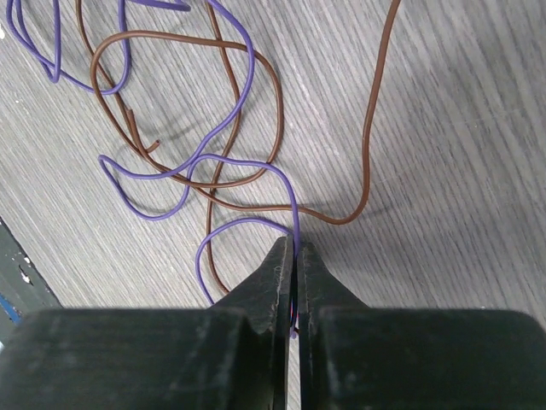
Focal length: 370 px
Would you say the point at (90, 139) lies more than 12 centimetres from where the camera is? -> Yes
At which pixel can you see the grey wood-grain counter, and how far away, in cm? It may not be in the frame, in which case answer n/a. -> (493, 171), 10.8 centimetres
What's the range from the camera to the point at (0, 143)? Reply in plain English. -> The point at (0, 143) is at a depth of 21.5 centimetres.
